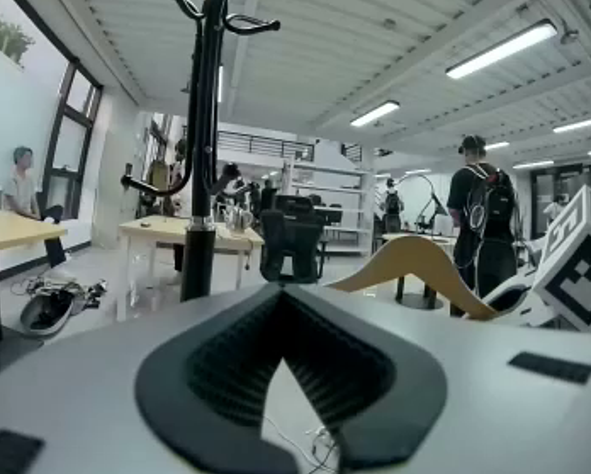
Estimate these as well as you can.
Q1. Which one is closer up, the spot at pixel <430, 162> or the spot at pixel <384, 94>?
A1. spot at pixel <384, 94>

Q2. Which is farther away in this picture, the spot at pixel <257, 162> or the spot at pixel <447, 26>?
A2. spot at pixel <257, 162>

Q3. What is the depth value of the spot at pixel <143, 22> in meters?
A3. 1.93

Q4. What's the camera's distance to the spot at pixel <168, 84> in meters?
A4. 3.59

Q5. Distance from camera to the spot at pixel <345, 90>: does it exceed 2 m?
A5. Yes.

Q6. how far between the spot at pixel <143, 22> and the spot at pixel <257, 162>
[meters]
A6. 2.83

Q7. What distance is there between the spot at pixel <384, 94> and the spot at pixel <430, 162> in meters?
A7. 2.00

